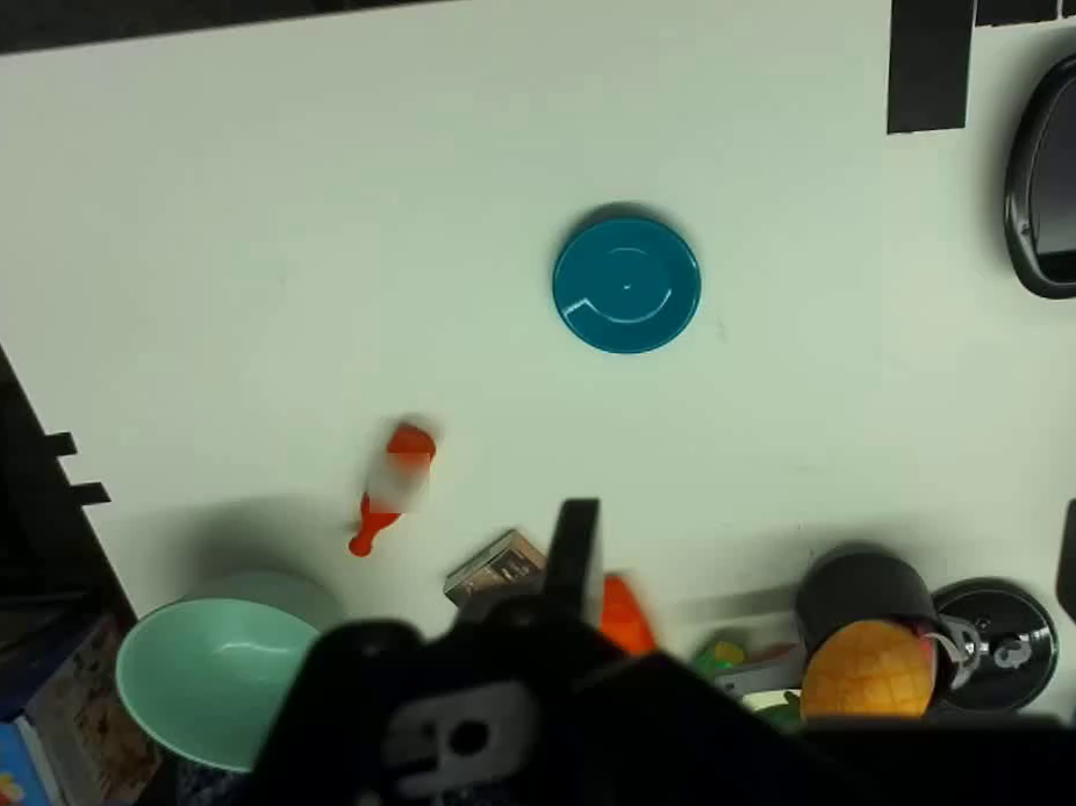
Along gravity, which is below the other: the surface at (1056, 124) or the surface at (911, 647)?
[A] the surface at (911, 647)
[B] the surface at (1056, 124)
B
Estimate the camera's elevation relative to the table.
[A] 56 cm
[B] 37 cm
A
